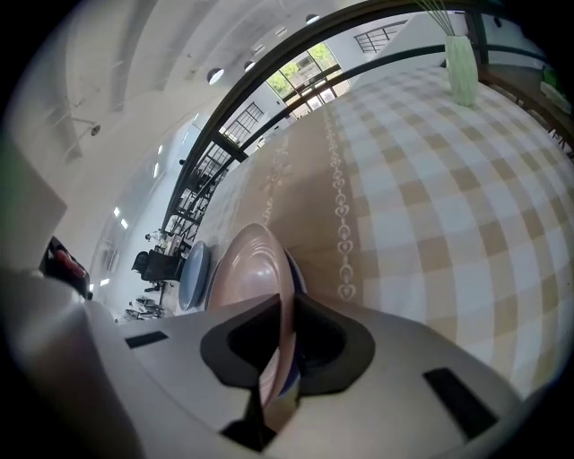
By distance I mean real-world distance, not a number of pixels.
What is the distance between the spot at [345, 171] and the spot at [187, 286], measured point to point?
approximately 624mm
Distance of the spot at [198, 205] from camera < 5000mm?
yes
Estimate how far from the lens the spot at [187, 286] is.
approximately 431mm
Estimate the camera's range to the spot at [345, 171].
approximately 200mm
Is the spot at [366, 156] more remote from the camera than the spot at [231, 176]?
no
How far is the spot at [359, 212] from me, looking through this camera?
approximately 160mm
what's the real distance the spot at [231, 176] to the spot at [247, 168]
approximately 186mm
